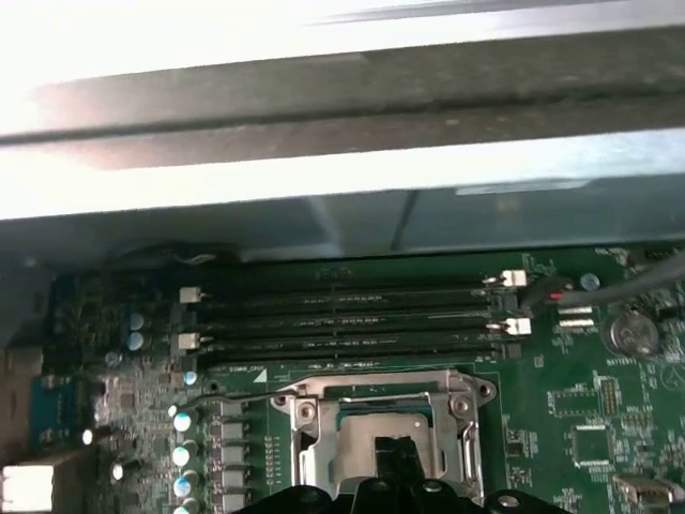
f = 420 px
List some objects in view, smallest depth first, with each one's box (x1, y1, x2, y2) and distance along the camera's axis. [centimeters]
- black cable: [103, 240, 240, 269]; 17.3 cm
- metal CPU socket: [272, 371, 496, 498]; 18.5 cm
- silver capacitor: [110, 458, 140, 483]; 18.5 cm
- silver capacitor: [172, 470, 199, 499]; 18.6 cm
- green motherboard: [45, 247, 685, 514]; 18.8 cm
- silver capacitor: [171, 440, 199, 467]; 18.8 cm
- black memory slot: [209, 330, 518, 353]; 19.3 cm
- black memory slot: [238, 274, 487, 296]; 19.3 cm
- black cable: [178, 390, 296, 411]; 19.6 cm
- black memory slot: [193, 311, 491, 339]; 19.6 cm
- black memory slot: [197, 343, 504, 368]; 19.7 cm
- black memory slot: [194, 289, 502, 320]; 19.7 cm
- black memory slot: [188, 298, 492, 324]; 19.9 cm

